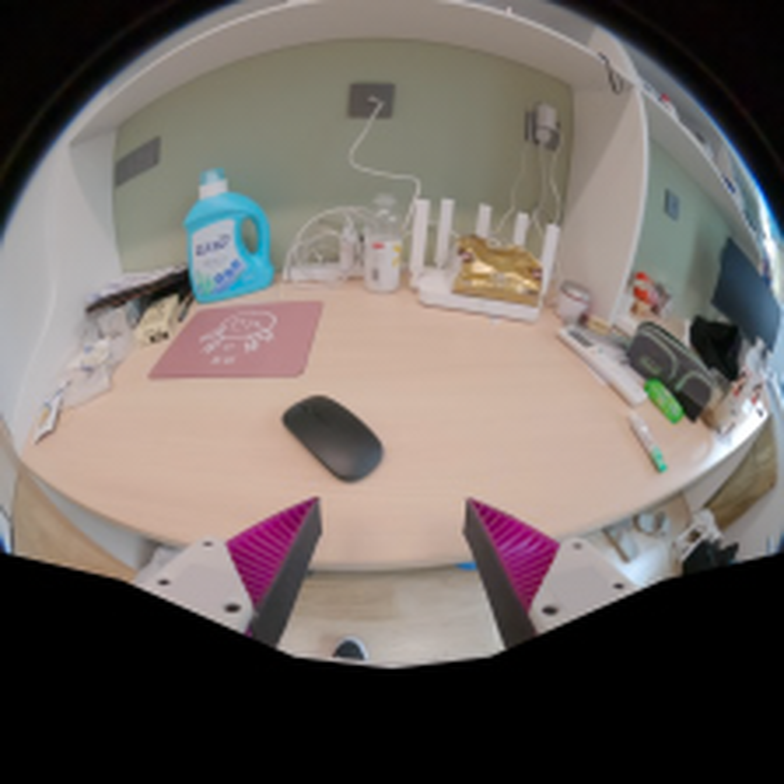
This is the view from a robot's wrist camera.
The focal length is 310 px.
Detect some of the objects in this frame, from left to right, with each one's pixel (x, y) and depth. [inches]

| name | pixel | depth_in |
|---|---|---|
| blue detergent bottle | [222, 267] | 19.2 |
| pink mouse pad | [236, 341] | 16.6 |
| black computer mouse | [327, 428] | 11.1 |
| clear plastic bottle | [383, 236] | 19.0 |
| gold foil bag | [488, 271] | 18.6 |
| white remote control | [624, 379] | 14.6 |

